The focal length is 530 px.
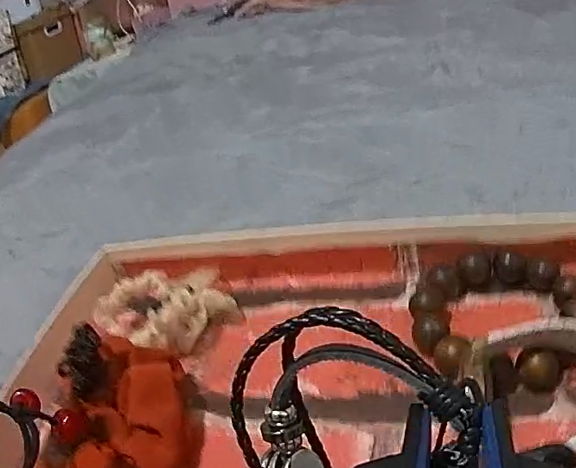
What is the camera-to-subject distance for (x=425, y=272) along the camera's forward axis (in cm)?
29.8

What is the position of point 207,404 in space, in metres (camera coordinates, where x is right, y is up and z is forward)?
(-0.044, -0.084, 0.262)

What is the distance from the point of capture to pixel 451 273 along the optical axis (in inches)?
10.66

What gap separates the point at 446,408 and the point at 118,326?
23.8 cm

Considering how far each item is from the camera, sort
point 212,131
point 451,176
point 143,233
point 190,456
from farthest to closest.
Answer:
1. point 212,131
2. point 143,233
3. point 451,176
4. point 190,456

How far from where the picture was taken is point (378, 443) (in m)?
0.22

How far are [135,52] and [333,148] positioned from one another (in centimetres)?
101.6

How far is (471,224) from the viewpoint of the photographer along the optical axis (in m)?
0.28

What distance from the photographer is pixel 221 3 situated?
5.267ft

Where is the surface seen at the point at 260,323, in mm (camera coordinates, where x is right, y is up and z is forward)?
(-16, -50, 303)

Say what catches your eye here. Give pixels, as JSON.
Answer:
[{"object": "braided cord bracelet", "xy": [311, 362]}]

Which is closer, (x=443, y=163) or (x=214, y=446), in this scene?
(x=214, y=446)

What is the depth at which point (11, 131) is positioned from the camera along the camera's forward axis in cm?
175.4

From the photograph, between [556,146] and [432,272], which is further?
[556,146]

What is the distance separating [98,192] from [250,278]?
0.30 m

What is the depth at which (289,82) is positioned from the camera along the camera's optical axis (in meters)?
0.71

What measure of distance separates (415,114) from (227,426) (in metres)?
0.37

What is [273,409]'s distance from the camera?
0.473 feet
